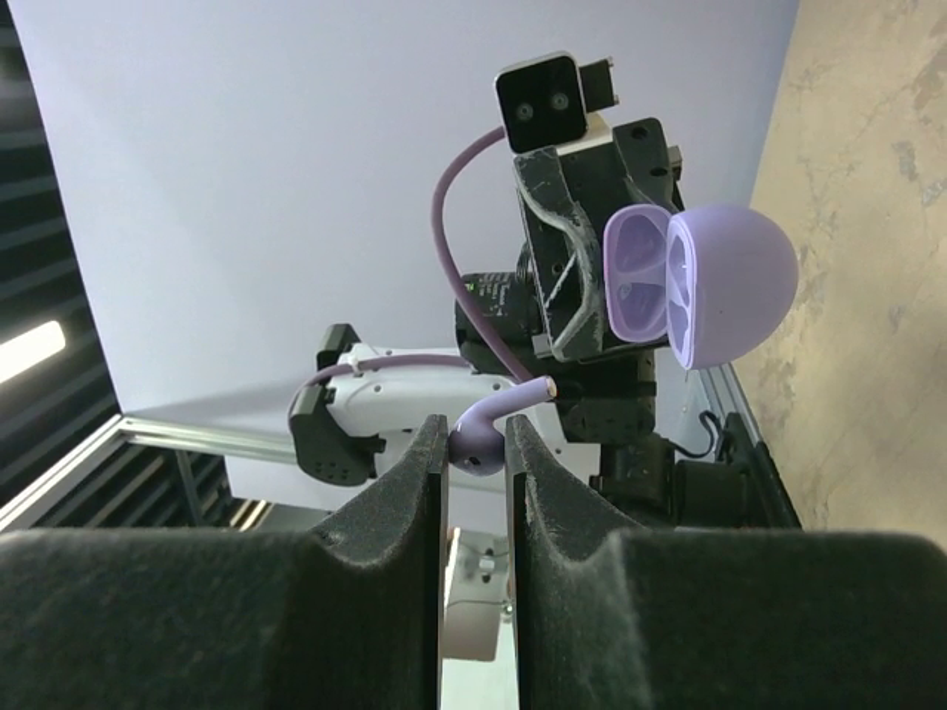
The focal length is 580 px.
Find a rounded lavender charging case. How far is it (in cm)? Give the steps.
Position in the image: (705, 277)
Edges: (605, 286), (796, 286)
Size in pixels = 796 - 605 = 191 px
Real size ≈ 5.2 cm
Depth = focal length * real size / size in pixels = 580 * 5.2 / 191 = 15.8 cm
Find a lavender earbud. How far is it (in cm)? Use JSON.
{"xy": [475, 444], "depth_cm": 14.2}
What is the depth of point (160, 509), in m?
2.788
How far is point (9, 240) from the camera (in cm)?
178.6
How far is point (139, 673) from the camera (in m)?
0.030
